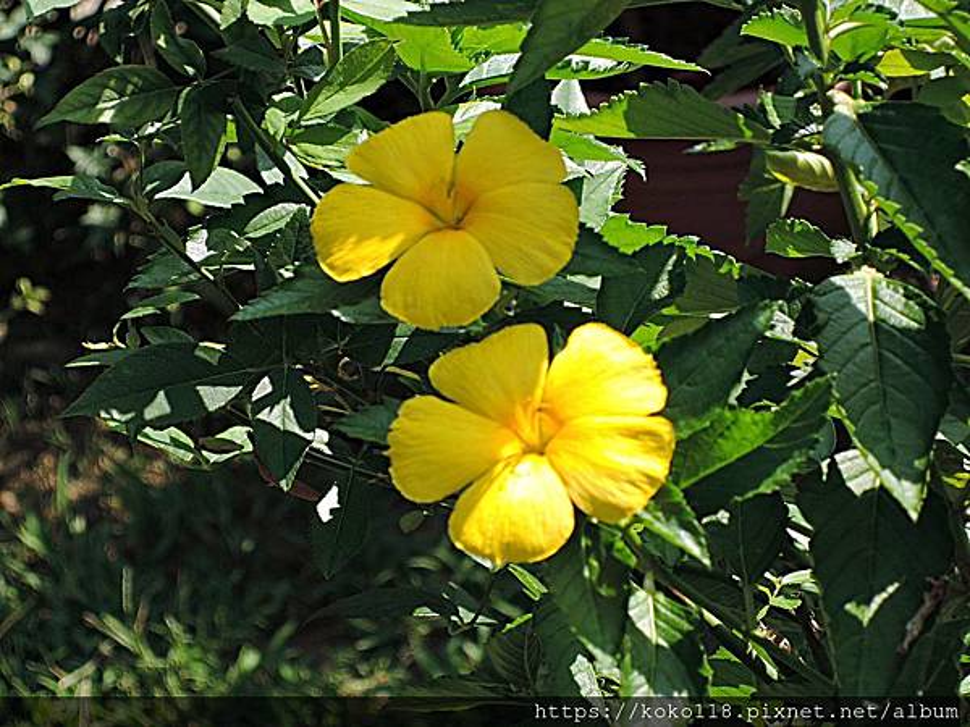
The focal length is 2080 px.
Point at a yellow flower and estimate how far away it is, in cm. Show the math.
Pixel: (534, 440)
Opposite edges: (392, 475), (663, 404)
Size in the image = √((663 - 392)² + (475 - 404)²) = 280 px
Actual size ≈ 5.6 cm
Distance from the camera = focal length · actual size / size in the image = 2080 · 5.6 / 280 = 41.6 cm
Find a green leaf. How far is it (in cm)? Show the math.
Pixel: (885, 375)
Opposite edges: (862, 272), (917, 514)
Size in the image = √((917 - 862)² + (514 - 272)²) = 248 px
Actual size ≈ 5.0 cm
Distance from the camera = focal length · actual size / size in the image = 2080 · 5.0 / 248 = 41.9 cm
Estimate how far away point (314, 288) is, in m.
0.45
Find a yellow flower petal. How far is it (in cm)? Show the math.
Pixel: (443, 448)
Opposite edges: (388, 454), (516, 438)
Size in the image = √((516 - 388)² + (454 - 438)²) = 129 px
Actual size ≈ 2.6 cm
Distance from the camera = focal length · actual size / size in the image = 2080 · 2.6 / 129 = 41.9 cm
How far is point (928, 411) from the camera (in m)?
0.42
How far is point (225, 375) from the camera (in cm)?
50.8
